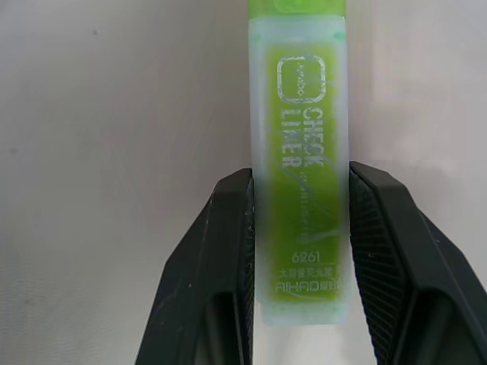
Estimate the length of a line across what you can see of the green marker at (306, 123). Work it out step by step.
Real span ≈ 2.2 cm
Edges: (251, 125), (347, 123)
Span in the image = √((347 - 251)² + (125 - 123)²) = 96 px
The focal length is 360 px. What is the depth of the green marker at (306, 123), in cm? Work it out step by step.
Distance from the camera = focal length × real span / span in the image = 360 × 2.2 / 96 = 8.3 cm
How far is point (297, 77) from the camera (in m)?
0.078
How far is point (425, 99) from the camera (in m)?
0.101
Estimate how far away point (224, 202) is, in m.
0.071
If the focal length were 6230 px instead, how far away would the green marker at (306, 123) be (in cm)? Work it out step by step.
Distance from the camera = focal length × real span / span in the image = 6230 × 2.2 / 96 = 142.8 cm
